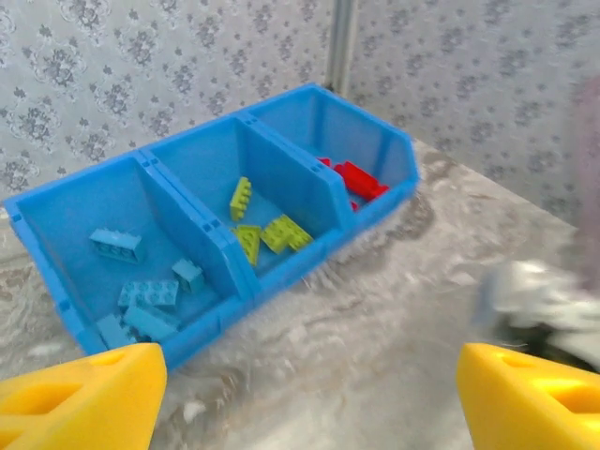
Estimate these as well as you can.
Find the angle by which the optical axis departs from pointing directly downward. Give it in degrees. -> about 43°
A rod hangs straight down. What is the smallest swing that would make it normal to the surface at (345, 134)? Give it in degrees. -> about 89°
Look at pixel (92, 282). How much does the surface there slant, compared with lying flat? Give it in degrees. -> about 1°
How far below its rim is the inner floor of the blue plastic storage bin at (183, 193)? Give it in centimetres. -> about 10.9cm
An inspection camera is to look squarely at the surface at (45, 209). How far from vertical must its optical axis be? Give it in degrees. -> about 85°
